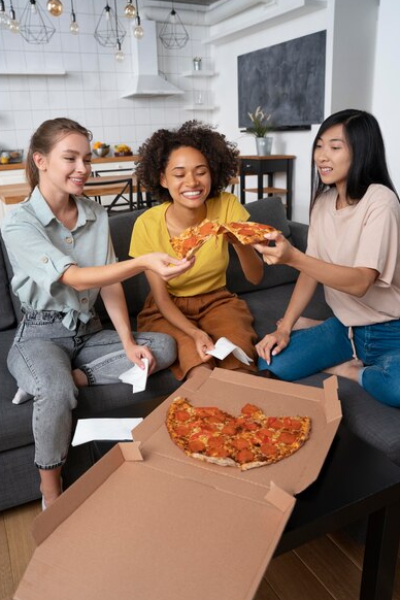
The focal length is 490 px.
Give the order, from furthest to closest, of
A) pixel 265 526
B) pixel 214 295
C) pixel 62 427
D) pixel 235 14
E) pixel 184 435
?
pixel 235 14 > pixel 214 295 > pixel 62 427 > pixel 184 435 > pixel 265 526

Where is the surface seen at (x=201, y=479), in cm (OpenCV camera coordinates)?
(0, 37, 101)

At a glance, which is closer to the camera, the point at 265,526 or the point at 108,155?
the point at 265,526

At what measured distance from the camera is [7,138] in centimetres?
580

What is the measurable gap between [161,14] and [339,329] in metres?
5.87

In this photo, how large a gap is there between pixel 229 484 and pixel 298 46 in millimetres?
5112

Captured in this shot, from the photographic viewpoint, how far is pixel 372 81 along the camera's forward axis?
487 centimetres

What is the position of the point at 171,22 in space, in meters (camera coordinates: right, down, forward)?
(-0.37, -3.59, 6.28)

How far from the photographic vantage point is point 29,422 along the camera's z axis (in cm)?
156

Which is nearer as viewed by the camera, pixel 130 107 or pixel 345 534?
pixel 345 534

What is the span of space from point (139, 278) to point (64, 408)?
88 cm

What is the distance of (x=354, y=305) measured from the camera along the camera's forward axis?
5.65 ft

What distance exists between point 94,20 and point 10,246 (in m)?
5.40

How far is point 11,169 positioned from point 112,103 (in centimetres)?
176

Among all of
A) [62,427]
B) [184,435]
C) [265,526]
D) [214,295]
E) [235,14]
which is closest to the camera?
[265,526]

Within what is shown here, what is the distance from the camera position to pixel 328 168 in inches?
66.1

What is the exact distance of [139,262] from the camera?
1.46m

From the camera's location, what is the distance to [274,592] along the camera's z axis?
1.35m

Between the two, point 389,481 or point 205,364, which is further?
point 205,364

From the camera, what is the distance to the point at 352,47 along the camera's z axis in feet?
15.4

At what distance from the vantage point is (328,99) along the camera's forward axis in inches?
188

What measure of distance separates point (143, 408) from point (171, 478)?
1.14ft

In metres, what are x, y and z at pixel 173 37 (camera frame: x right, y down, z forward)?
(-0.35, -3.45, 6.40)
